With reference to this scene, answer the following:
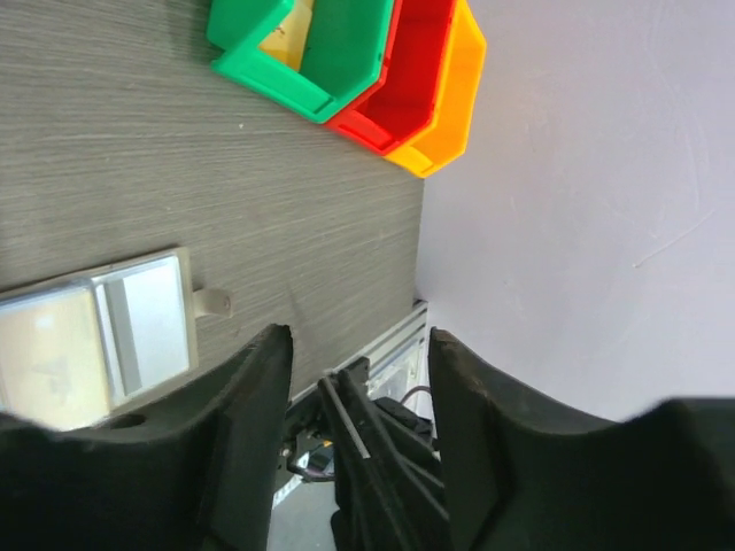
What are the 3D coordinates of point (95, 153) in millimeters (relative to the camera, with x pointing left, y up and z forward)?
(162, 74, 265)

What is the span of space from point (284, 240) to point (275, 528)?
35.4 cm

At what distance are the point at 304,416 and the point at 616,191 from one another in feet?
1.62

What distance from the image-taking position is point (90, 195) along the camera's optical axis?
0.879 ft

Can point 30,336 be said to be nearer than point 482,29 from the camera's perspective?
Yes

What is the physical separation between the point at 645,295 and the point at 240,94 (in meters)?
0.57

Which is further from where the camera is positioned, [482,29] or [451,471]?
[482,29]

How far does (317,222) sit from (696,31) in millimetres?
490

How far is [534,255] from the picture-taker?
0.67 meters

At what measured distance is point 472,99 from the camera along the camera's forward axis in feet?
1.87

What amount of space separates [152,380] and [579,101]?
1.956 feet

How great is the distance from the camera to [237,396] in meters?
0.09

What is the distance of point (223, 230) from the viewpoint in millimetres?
364

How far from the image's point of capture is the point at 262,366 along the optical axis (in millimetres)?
103

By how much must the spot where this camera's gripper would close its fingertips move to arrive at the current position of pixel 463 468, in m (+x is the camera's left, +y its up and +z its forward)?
(-0.023, -0.021, -0.058)

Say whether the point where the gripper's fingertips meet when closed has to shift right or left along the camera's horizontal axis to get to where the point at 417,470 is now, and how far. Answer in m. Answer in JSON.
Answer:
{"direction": "right", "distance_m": 0.024}

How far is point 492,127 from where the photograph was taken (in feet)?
2.14

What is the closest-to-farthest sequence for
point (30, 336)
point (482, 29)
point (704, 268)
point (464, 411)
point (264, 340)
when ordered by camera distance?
point (464, 411) → point (264, 340) → point (30, 336) → point (704, 268) → point (482, 29)

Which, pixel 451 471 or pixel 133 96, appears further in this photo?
pixel 133 96

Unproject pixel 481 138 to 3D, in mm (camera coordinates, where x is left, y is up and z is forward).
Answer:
(-167, 206, 663)

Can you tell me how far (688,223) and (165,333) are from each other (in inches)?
24.13

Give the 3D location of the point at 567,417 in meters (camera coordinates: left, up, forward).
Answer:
(-0.031, -0.021, 0.069)

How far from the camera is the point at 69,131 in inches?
9.87

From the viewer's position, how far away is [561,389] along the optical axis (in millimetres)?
704

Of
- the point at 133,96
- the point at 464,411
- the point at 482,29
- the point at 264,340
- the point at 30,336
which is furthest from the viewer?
the point at 482,29

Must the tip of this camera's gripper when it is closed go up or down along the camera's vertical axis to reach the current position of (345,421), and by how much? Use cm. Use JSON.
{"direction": "down", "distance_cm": 3.7}

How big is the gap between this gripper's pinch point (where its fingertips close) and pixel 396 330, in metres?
0.57
